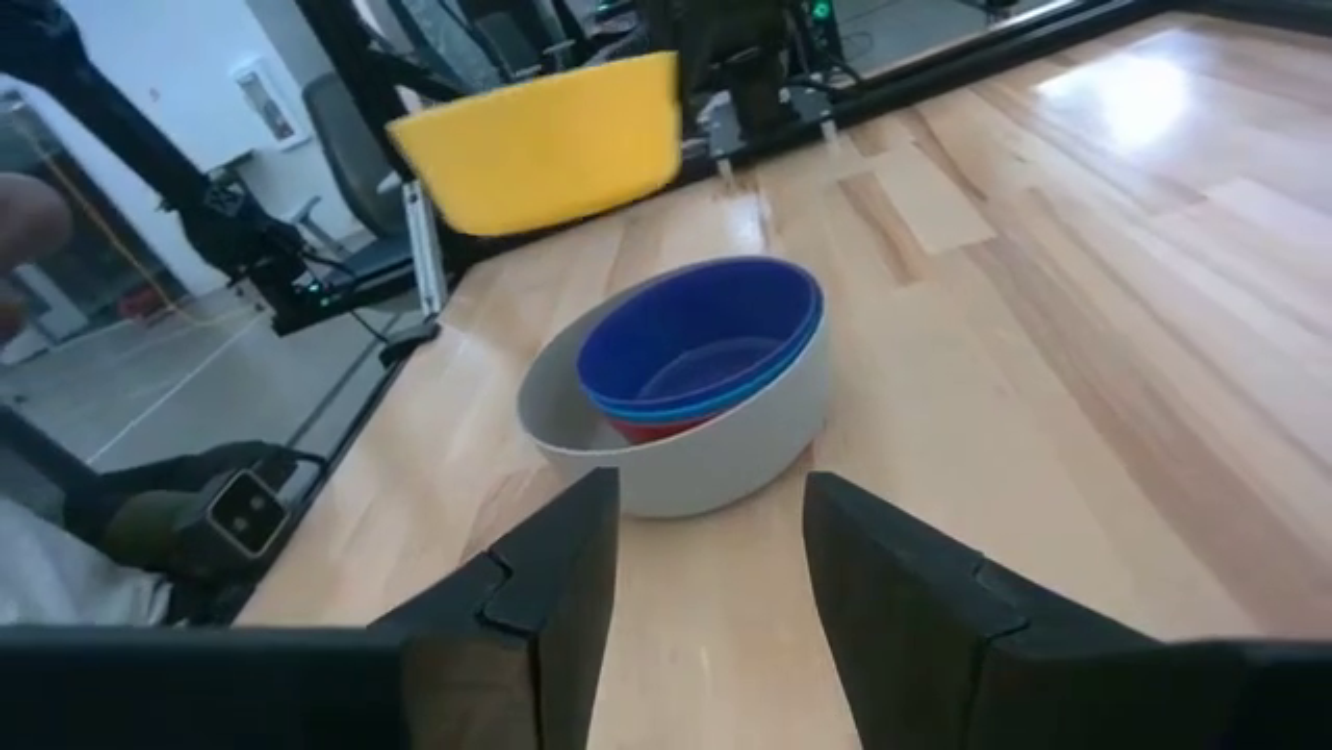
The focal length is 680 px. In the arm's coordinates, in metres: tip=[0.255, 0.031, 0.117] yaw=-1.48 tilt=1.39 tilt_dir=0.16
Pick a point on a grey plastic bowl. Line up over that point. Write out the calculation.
Grey plastic bowl: pixel (687, 446)
Spot straight below the gripper: below the image
Gap right in the image ≈ -0.033 m
Gap up in the image ≈ 0.127 m
Image right, in the arm's axes = (cos(yaw), sin(yaw)) = (cos(-1.48), sin(-1.48)) = (0.091, -0.996)
Image up, in the arm's axes = (-sin(yaw), cos(yaw)) = (0.996, 0.091)
Move = gap right × image right + gap up × image up = -0.033 × (0.091, -0.996) + 0.127 × (0.996, 0.091) = (0.123, 0.044) m
Goal = tip + move = (0.255, 0.031) + (0.123, 0.044) = (0.378, 0.075) m
Distance to move = √(0.123² + 0.044²) = 0.131 m
Lined up before the move (within 0.02 m)? 0.131 ≥ 0.02, so no
